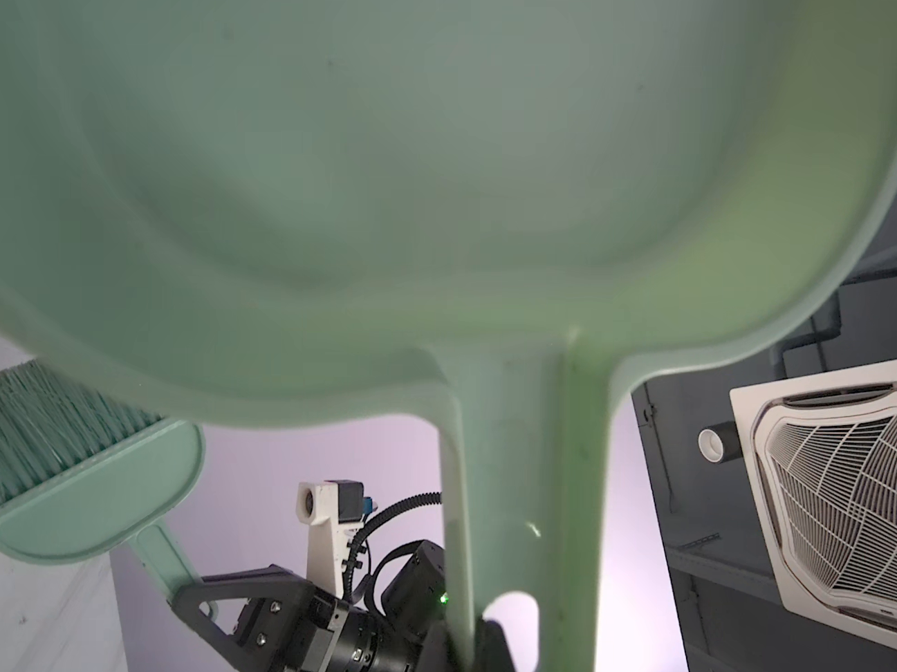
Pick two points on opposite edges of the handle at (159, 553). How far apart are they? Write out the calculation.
True size ≈ 4.6 cm
Endpoints: (143, 528), (182, 587)
Size in the image = sqrt((182 - 143)^2 + (587 - 528)^2) = 71 px
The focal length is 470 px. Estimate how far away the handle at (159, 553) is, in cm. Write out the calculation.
Distance from the camera = focal length * true size / size in the image = 470 * 4.6 / 71 = 30.5 cm
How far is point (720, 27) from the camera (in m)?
0.09
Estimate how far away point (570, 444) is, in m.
0.08
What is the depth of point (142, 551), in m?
0.30
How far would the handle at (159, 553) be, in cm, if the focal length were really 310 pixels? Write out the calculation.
Distance from the camera = focal length * true size / size in the image = 310 * 4.6 / 71 = 20.1 cm
